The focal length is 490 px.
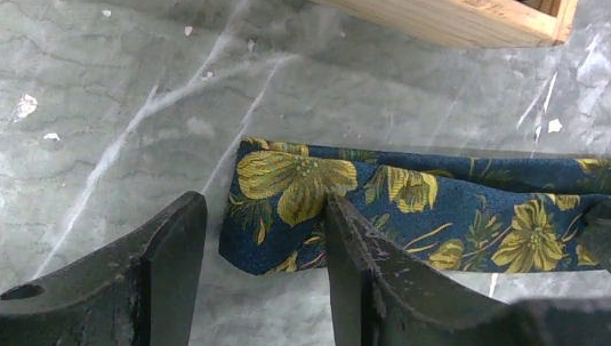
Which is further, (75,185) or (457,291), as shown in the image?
(75,185)

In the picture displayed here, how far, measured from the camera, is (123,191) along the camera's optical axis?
0.144 meters

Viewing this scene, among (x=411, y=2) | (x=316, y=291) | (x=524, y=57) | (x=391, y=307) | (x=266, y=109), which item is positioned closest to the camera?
(x=391, y=307)

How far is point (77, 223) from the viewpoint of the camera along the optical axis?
0.140 meters

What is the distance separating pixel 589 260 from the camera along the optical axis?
9.05 inches

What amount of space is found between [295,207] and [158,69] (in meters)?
0.058

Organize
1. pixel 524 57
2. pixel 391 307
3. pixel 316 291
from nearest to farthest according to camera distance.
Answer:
1. pixel 391 307
2. pixel 316 291
3. pixel 524 57

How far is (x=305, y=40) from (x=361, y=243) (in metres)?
0.081

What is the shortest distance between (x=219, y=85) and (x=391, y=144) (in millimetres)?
68

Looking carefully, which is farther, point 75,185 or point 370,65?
point 370,65

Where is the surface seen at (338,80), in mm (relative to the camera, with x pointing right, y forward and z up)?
(11, 168, 32)

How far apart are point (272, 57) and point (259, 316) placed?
0.088 meters

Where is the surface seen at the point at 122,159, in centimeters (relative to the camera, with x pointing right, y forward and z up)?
(-5.3, 14.2, 0.4)

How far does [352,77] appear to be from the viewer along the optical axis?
17.0cm

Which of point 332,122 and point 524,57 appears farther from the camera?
point 524,57

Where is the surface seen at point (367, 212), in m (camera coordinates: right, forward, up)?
(0.020, 0.163, -0.013)

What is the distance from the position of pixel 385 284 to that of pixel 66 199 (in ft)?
0.323

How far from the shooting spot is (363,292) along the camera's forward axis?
0.087 metres

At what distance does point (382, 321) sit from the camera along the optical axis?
75mm

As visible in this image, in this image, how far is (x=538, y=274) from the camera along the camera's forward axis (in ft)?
0.764

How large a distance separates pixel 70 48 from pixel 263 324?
0.109 m

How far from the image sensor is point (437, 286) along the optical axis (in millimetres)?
83

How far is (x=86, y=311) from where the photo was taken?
6.6 cm
